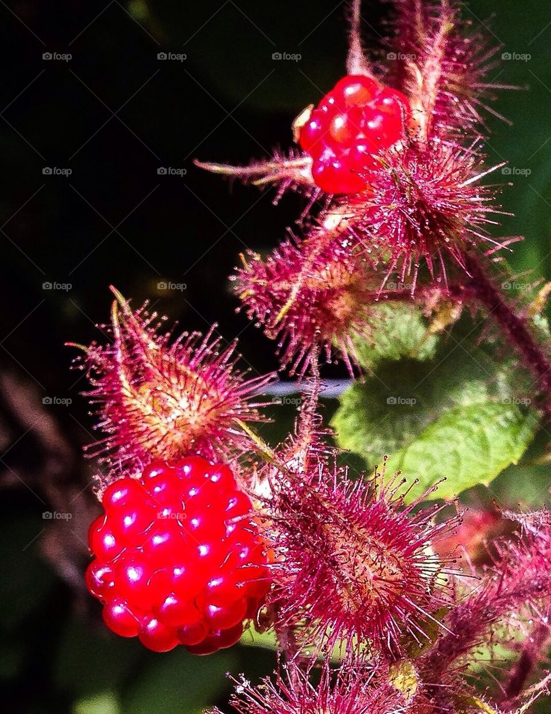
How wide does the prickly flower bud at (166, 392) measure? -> 0.4 in.
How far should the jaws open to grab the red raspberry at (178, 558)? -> 0.5 in.
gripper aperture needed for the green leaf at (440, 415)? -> 0.7 in.
